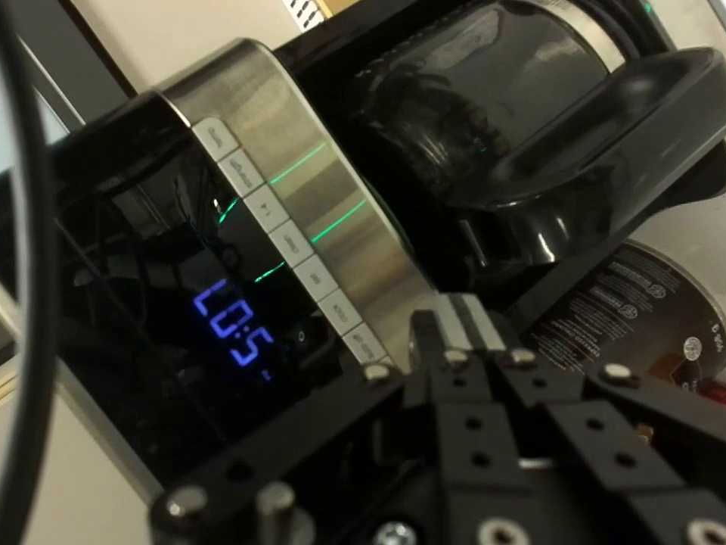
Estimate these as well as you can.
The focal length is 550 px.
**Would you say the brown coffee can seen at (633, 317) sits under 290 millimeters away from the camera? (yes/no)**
no

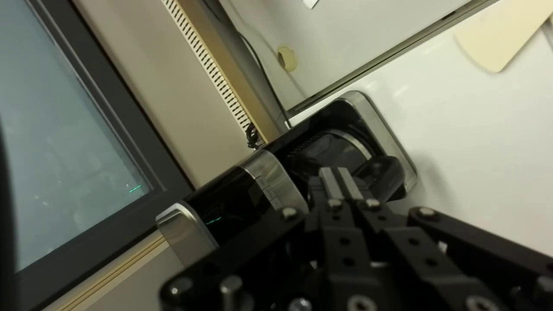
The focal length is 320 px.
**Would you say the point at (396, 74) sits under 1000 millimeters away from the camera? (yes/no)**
yes

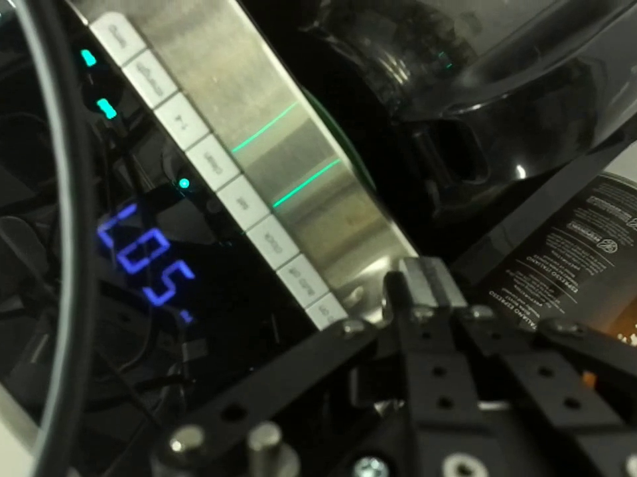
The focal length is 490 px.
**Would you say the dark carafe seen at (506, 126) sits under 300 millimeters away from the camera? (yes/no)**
yes

